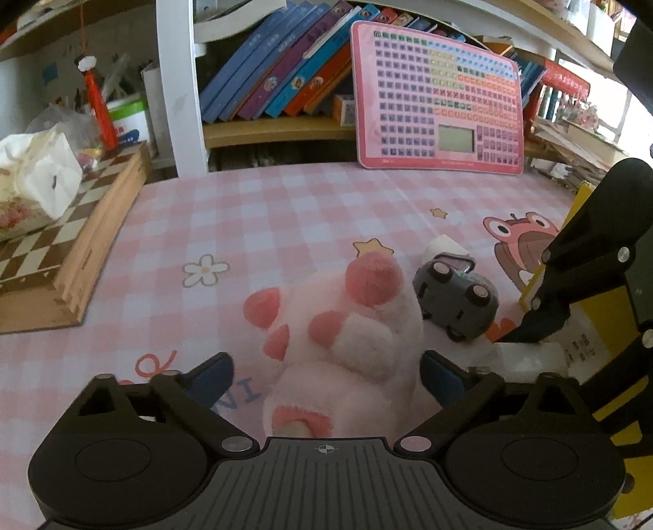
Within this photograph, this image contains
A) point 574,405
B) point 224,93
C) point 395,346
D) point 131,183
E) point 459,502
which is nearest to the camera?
point 459,502

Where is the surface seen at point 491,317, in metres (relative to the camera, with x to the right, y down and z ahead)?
(0.107, 0.024, 0.178)

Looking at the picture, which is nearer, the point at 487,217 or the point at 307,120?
the point at 487,217

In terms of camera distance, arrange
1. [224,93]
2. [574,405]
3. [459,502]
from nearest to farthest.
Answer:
[459,502]
[574,405]
[224,93]

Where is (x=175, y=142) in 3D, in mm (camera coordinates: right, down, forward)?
(-192, -174, 321)

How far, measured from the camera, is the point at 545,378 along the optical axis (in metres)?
0.078

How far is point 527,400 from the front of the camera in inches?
2.69

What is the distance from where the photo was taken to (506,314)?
8.60 inches

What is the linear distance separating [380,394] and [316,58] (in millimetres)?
443

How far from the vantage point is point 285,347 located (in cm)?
12.1

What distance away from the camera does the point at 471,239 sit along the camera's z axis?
0.289 meters

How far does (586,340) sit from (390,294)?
0.166 meters

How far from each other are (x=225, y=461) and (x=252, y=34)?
1.549ft

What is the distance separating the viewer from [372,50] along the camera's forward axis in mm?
319

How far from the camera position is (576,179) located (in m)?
0.443

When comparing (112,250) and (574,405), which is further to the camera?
(112,250)

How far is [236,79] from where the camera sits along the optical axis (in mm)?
355

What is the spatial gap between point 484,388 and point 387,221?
0.236 m

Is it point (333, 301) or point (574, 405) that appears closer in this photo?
point (574, 405)

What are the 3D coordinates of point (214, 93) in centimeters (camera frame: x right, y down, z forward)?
(-16.4, -27.4, 36.1)

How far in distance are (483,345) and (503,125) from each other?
1.352 ft

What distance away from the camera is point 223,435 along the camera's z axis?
6.3 centimetres

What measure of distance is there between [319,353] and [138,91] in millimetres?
523
